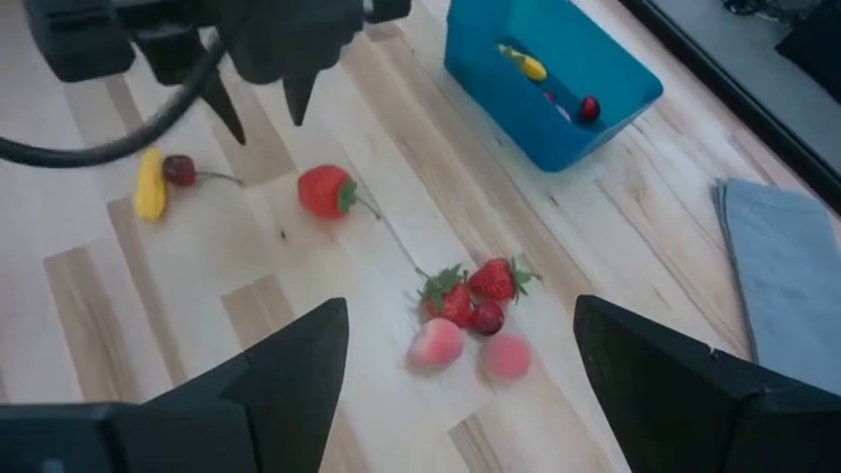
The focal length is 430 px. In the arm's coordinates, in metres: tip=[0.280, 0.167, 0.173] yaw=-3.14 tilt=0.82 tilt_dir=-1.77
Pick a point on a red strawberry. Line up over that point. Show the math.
Red strawberry: pixel (494, 283)
Going straight down, the gripper lands at: (376, 390)
Offset right in the image ~ 0.080 m
Offset up in the image ~ 0.073 m
Image right, in the arm's axes = (cos(yaw), sin(yaw)) = (cos(-3.14), sin(-3.14)) = (-1.000, -0.002)
Image up, in the arm's axes = (-sin(yaw), cos(yaw)) = (0.002, -1.000)
Move = offset right * image right + offset up * image up = 0.080 * (-1.000, -0.002) + 0.073 * (0.002, -1.000) = (-0.080, -0.073) m
New position = tip + move = (0.280, 0.167) + (-0.080, -0.073) = (0.200, 0.094) m
Length of the move = sqrt((-0.080)**2 + (-0.073)**2) = 0.108 m
Already lined up (within 0.02 m)? 0.108 >= 0.02, so no
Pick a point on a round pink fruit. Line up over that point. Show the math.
Round pink fruit: pixel (506, 354)
Going straight down, the gripper lands at: (376, 390)
Offset right in the image ~ 0.085 m
Offset up in the image ~ 0.024 m
Image right, in the arm's axes = (cos(yaw), sin(yaw)) = (cos(-3.14), sin(-3.14)) = (-1.000, -0.002)
Image up, in the arm's axes = (-sin(yaw), cos(yaw)) = (0.002, -1.000)
Move = offset right * image right + offset up * image up = 0.085 * (-1.000, -0.002) + 0.024 * (0.002, -1.000) = (-0.085, -0.024) m
New position = tip + move = (0.280, 0.167) + (-0.085, -0.024) = (0.195, 0.143) m
Length of the move = sqrt((-0.085)**2 + (-0.024)**2) = 0.088 m
Already lined up (within 0.02 m)? 0.088 >= 0.02, so no
